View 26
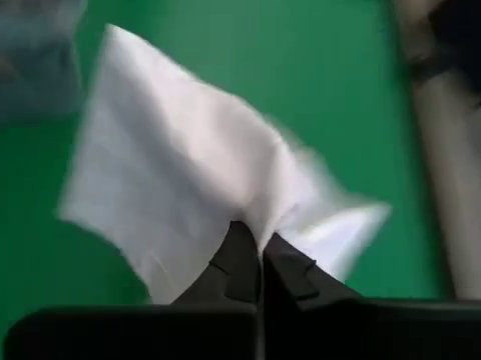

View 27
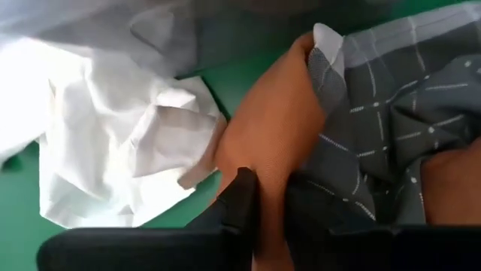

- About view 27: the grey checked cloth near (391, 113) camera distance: 180 mm.
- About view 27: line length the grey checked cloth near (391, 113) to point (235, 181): 149 mm.
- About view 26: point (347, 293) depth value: 64 mm.
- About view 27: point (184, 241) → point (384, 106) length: 192 mm.
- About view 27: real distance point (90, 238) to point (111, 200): 238 mm.
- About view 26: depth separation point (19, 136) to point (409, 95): 203 mm.
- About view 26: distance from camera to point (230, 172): 124 mm.
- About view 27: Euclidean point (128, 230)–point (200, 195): 201 mm.
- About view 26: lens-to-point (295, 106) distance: 431 mm.
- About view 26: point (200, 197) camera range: 124 mm.
